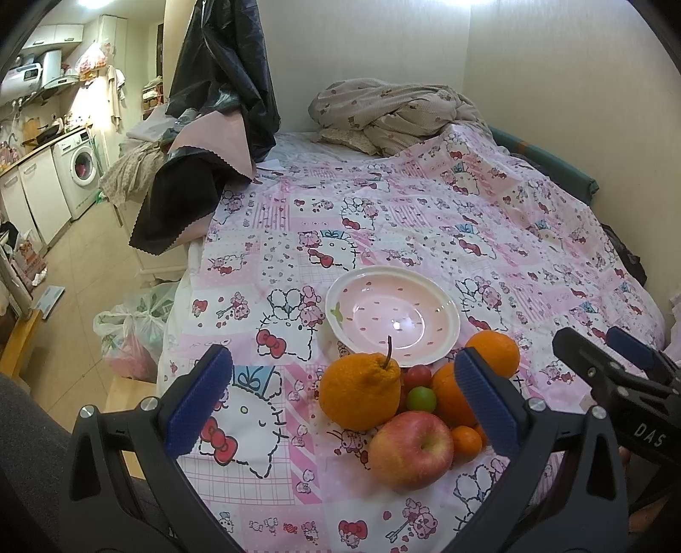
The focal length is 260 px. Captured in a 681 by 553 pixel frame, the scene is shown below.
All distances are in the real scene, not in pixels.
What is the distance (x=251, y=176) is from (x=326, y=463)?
2.032 ft

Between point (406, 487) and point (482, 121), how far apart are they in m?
1.401

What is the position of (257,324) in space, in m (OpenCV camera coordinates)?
(-0.119, 0.073, 0.349)

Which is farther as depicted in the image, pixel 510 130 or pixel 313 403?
pixel 510 130

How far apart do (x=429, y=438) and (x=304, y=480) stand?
12.7 centimetres

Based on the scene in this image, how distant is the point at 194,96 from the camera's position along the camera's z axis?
29.69 inches

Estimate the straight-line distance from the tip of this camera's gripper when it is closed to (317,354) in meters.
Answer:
0.199

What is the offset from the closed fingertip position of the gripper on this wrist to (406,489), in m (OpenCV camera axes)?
(0.057, 0.160, 0.038)

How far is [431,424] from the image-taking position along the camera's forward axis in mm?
204

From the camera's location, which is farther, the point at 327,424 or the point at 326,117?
the point at 326,117

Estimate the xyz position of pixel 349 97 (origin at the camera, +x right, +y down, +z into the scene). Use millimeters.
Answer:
(31, -825, 1040)

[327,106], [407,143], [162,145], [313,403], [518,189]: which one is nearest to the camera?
[313,403]

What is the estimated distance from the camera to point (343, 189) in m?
0.716

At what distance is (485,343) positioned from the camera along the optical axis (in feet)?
0.944

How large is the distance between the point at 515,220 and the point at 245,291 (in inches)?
30.34

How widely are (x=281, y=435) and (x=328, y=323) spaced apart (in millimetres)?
156

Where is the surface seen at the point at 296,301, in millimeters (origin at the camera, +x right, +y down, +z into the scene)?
(-69, 45, 393)

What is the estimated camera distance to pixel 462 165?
31.27 inches

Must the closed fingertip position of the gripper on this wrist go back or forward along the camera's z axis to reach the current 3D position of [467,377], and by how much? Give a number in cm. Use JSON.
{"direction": "back", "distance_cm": 3.5}

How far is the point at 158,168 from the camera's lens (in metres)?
0.372

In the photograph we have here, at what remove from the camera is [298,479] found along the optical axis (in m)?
0.194

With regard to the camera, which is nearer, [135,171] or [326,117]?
[135,171]

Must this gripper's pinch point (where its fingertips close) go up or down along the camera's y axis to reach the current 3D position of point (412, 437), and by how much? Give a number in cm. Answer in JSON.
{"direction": "down", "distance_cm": 10.7}

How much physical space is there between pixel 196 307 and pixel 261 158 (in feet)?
2.003

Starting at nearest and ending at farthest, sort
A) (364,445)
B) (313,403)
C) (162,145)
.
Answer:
(364,445)
(313,403)
(162,145)

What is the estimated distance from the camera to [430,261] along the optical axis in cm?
49.8

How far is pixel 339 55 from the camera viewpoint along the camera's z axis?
1.229m
